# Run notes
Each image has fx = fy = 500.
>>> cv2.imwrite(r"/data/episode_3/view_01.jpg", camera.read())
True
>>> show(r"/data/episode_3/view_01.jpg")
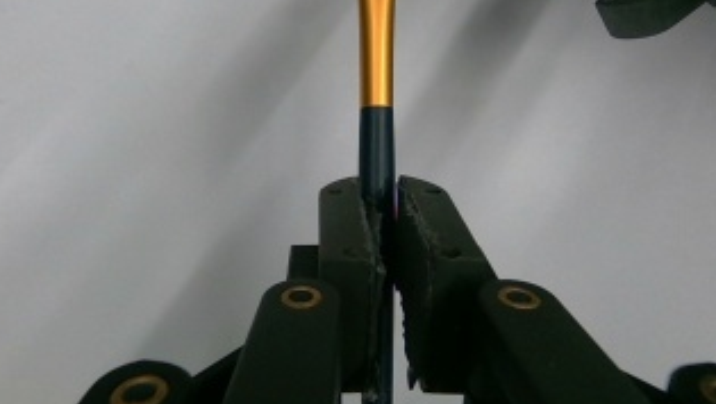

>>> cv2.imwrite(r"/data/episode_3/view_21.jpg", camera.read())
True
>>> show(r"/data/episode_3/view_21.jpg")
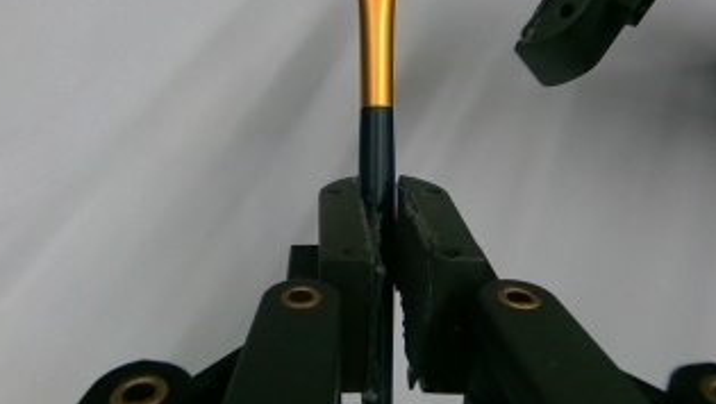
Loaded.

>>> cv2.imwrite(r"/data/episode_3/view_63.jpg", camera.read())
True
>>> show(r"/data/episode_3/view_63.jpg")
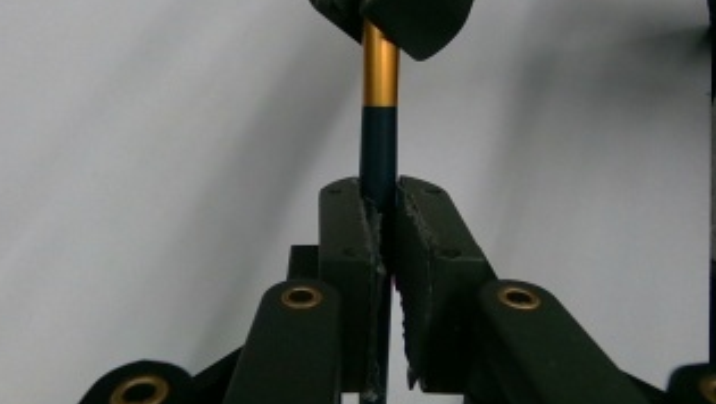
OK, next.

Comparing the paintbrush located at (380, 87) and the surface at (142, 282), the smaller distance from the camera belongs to the paintbrush located at (380, 87).
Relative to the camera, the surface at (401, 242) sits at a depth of 0.089 m.
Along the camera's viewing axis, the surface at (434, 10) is 0.080 m out.
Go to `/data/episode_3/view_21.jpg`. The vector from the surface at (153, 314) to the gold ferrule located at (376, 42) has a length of 0.158 m.
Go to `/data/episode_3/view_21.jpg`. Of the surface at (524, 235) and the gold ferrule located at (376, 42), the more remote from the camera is the surface at (524, 235).
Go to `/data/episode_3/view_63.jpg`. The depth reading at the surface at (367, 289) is 0.073 m.
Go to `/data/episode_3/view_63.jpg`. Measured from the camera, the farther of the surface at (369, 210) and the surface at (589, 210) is the surface at (589, 210).
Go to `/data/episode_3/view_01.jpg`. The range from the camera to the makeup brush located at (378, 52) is 0.093 m.
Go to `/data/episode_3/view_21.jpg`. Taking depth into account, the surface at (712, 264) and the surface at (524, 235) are 0.084 m apart.
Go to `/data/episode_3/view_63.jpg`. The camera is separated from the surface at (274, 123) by 0.241 m.
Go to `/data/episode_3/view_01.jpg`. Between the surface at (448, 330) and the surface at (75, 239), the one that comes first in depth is the surface at (448, 330).
